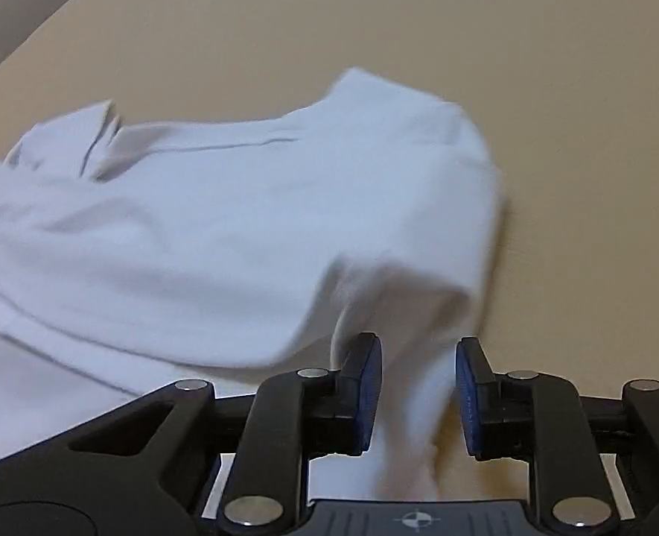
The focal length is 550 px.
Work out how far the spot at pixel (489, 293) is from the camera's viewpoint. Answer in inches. 10 inches
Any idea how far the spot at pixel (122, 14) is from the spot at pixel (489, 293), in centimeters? 67 centimeters
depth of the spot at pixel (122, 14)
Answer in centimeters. 68 centimeters
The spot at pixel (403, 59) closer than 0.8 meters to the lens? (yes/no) yes
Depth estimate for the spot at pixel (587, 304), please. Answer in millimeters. 222 millimeters
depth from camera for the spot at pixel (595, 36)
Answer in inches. 13 inches
